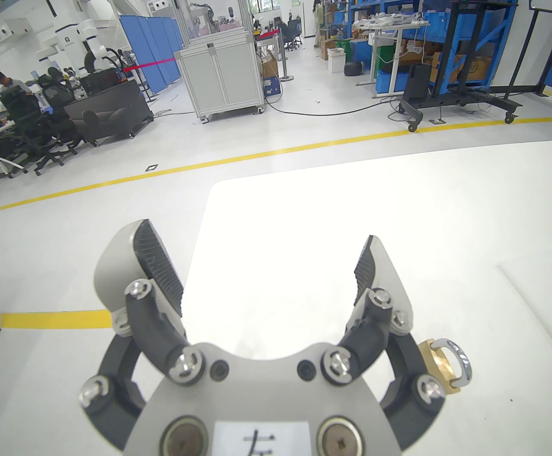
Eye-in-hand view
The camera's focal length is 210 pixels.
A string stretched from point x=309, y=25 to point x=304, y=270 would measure nine hundred forty-nine centimetres.
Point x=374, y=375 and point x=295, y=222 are twenty-three centimetres apart.
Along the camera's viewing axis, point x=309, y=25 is six hundred sixty-one centimetres out.
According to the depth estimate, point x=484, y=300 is twenty-two centimetres from the camera.
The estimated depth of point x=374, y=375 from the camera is seventeen centimetres.
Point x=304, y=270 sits twenty-nine centimetres from the camera.
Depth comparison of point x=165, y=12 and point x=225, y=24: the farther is point x=165, y=12.
